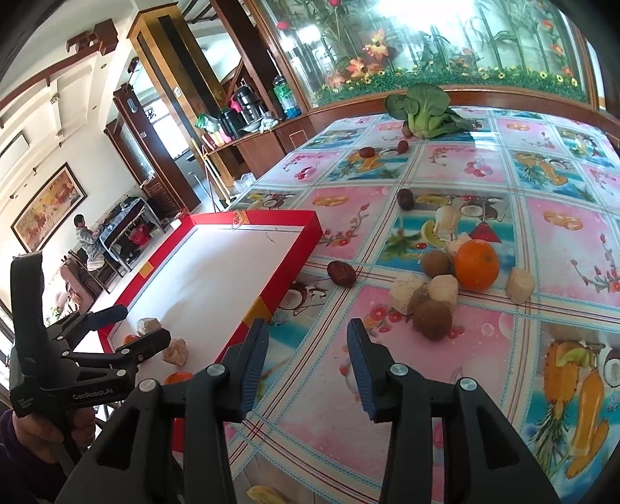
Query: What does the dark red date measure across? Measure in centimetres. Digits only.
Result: 2.7
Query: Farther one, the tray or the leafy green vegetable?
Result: leafy green vegetable
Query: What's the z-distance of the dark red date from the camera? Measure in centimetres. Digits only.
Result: 19.0
